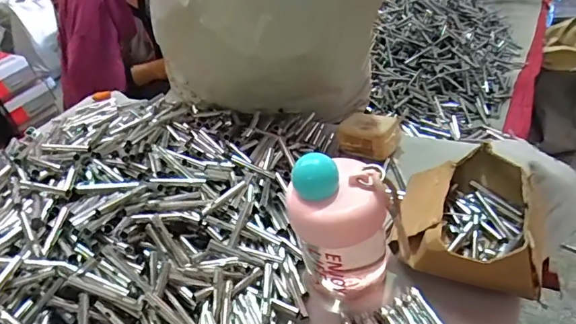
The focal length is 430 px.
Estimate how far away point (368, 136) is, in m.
0.61
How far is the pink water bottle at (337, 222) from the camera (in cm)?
42.1
